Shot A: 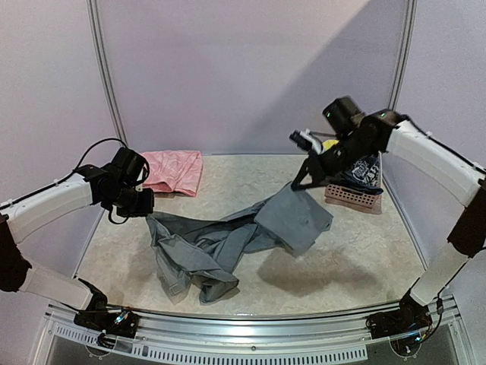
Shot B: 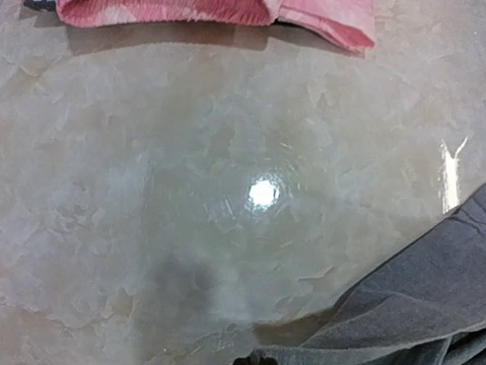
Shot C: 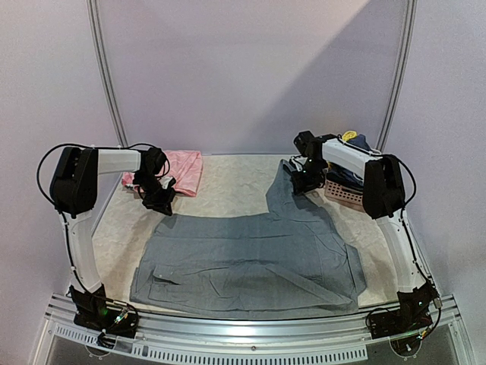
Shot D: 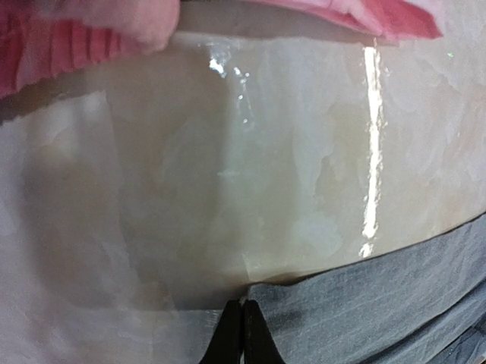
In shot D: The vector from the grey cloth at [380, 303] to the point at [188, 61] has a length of 148 mm.
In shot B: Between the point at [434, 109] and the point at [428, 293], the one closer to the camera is the point at [428, 293].
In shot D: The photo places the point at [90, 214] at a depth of 75 mm.
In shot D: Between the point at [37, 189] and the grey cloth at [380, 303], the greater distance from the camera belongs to the grey cloth at [380, 303].
